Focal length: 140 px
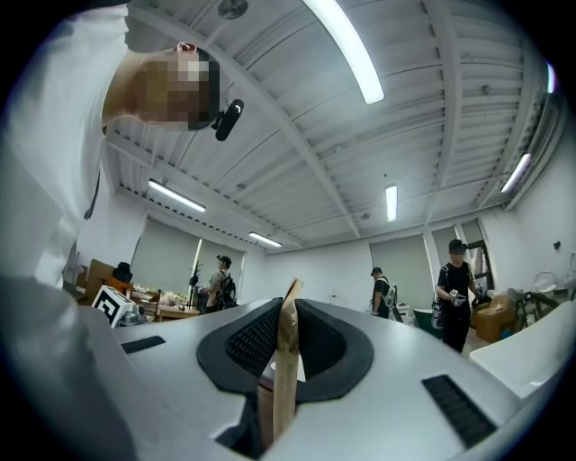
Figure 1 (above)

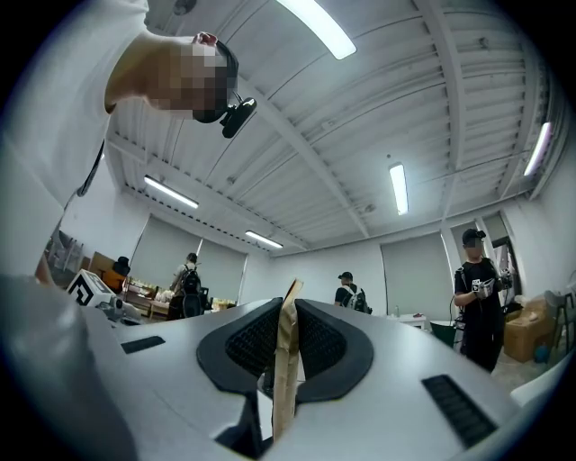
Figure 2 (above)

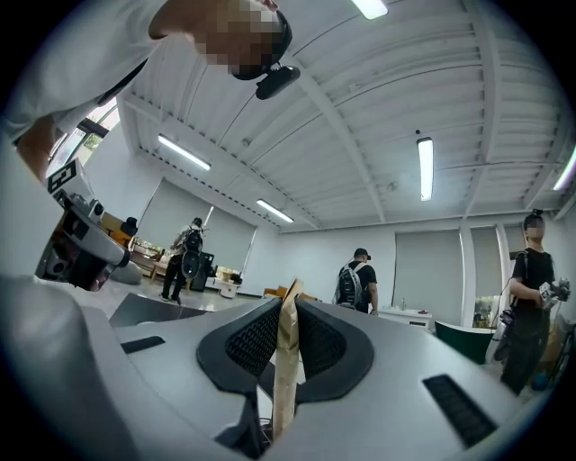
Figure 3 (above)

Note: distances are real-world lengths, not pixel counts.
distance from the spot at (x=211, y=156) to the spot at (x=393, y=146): 299 cm
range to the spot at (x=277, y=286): 443 cm
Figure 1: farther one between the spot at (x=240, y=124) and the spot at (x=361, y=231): the spot at (x=361, y=231)
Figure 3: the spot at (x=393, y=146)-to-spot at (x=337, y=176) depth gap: 88 cm
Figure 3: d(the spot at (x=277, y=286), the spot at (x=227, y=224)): 265 cm
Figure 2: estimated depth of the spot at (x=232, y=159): 182 cm
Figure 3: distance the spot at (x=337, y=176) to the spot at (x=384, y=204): 126 cm
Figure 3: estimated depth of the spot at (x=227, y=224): 421 cm
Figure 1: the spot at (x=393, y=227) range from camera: 315 cm
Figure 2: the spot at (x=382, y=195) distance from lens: 212 cm
